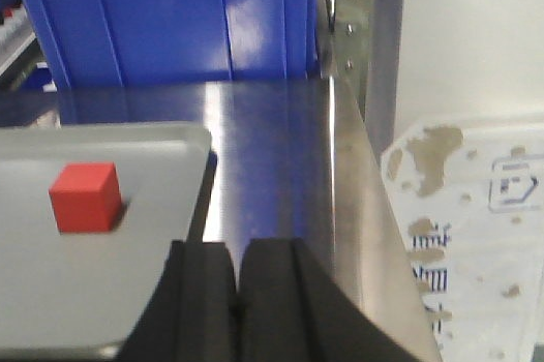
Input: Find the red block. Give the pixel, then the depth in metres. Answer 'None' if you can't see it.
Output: 87,198, 0.339 m
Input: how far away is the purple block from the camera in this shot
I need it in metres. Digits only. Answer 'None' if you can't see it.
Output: None
